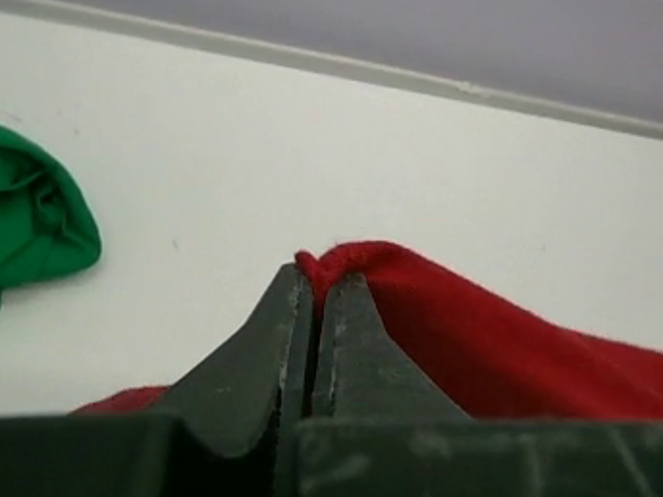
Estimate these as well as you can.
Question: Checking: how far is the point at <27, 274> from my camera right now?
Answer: ~22 in

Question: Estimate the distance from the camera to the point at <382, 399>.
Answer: ~3 in

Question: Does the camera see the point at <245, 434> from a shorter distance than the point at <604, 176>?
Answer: yep

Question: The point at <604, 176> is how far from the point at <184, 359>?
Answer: ~21 in

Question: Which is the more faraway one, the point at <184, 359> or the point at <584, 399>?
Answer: the point at <184, 359>

